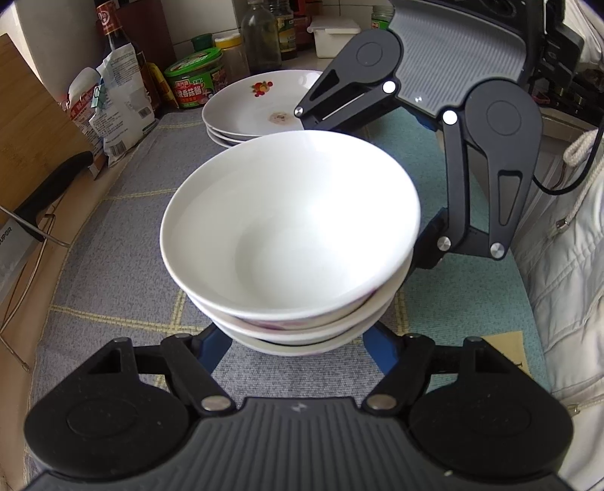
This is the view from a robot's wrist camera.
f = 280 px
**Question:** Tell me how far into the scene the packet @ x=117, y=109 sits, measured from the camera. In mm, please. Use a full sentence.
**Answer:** The camera is separated from the packet @ x=117, y=109 by 302 millimeters.

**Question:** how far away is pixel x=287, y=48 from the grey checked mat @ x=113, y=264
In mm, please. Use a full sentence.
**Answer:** A straight line from the grey checked mat @ x=113, y=264 to pixel x=287, y=48 would be 554 millimeters long.

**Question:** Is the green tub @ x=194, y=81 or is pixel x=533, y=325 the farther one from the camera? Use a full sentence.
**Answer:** Of the green tub @ x=194, y=81 and pixel x=533, y=325, the one farther from the camera is the green tub @ x=194, y=81.

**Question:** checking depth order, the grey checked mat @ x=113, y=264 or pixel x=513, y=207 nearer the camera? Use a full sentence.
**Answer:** Between the grey checked mat @ x=113, y=264 and pixel x=513, y=207, the one more in the foreground is pixel x=513, y=207.

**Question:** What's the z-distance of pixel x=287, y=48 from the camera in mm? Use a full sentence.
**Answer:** Relative to the camera, pixel x=287, y=48 sits at a depth of 494 millimeters.

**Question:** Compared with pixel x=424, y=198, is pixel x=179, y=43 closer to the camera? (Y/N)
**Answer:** N.

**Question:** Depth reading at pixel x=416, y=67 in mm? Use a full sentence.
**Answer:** Pixel x=416, y=67 is at a depth of 112 millimeters.

